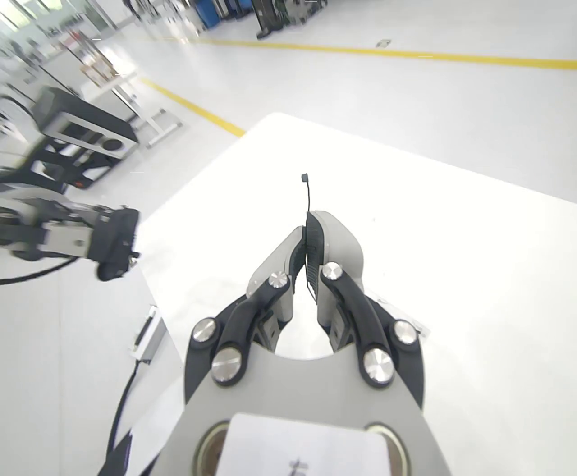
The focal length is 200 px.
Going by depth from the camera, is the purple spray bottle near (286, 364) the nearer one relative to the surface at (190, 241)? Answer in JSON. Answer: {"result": null}
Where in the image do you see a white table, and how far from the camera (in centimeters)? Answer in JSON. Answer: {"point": [428, 234], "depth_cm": 33.9}
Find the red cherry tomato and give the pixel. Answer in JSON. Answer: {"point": null}
